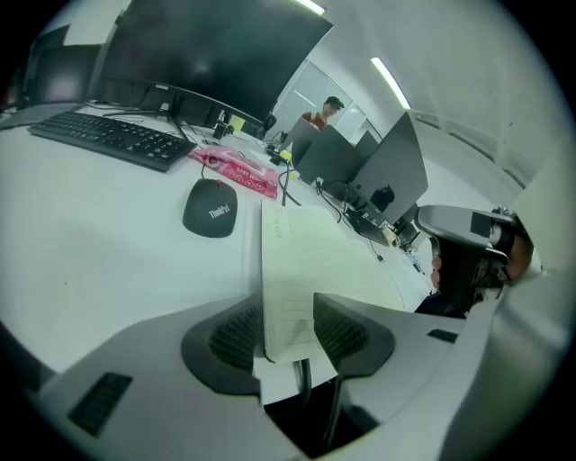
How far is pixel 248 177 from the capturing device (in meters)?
0.24

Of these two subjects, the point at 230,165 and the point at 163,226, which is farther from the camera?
the point at 230,165

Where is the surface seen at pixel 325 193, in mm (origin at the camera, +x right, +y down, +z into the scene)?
(188, -180, 658)

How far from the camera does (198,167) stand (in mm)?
207

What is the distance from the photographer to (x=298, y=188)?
0.47 metres

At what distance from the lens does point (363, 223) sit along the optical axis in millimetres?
576

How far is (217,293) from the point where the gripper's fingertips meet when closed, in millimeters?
65

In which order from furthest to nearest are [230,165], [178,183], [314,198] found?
[314,198]
[230,165]
[178,183]

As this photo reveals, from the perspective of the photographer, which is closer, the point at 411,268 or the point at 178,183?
the point at 178,183

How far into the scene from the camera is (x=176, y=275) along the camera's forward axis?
0.08 metres

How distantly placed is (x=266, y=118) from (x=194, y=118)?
0.28 m

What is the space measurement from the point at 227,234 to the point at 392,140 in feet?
2.02

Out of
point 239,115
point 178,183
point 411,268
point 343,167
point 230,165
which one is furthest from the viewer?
point 411,268

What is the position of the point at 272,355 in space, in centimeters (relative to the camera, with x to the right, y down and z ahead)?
(-1.3, 10.7, 9.1)

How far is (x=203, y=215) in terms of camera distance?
0.12 meters

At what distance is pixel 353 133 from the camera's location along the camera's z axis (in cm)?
285.7

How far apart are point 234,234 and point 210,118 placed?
0.51m

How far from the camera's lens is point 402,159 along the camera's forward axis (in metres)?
0.45

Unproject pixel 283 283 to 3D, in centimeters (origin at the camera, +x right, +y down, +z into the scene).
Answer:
(-0.5, 5.3, 12.7)

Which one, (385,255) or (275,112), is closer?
(385,255)

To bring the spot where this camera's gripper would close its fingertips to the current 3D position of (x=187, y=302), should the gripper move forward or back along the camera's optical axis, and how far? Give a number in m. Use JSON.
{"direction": "back", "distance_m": 0.035}

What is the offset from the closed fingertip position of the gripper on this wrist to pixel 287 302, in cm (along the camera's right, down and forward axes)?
(-0.8, 1.2, 0.2)

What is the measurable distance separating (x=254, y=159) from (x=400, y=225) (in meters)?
1.59

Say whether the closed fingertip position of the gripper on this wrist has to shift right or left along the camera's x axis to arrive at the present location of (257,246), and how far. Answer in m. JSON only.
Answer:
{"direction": "left", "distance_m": 0.043}

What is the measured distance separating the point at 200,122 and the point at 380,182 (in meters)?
0.75

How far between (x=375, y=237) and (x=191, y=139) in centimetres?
82.6

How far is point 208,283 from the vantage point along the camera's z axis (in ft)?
0.31
